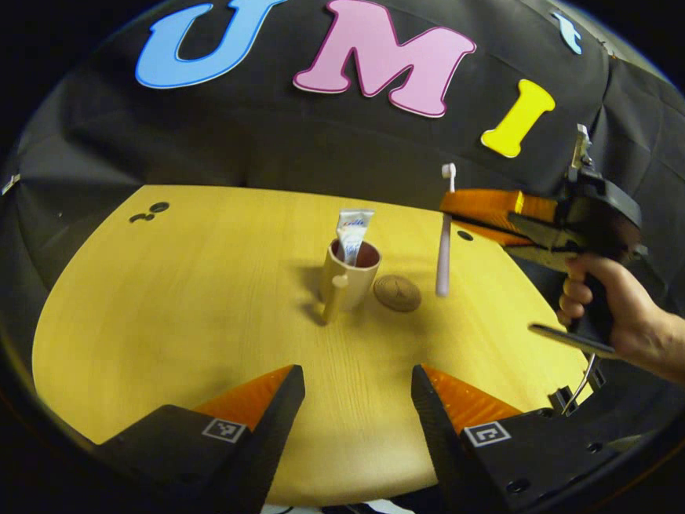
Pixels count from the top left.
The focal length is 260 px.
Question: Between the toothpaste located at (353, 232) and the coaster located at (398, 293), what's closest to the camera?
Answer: toothpaste

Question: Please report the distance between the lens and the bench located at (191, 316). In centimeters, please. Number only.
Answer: 30.4

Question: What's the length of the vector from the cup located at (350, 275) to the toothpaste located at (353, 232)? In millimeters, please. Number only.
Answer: 64

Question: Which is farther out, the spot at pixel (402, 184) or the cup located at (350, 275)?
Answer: spot at pixel (402, 184)

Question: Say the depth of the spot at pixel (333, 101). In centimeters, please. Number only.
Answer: 44.6

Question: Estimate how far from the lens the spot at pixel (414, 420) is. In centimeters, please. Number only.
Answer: 25.1

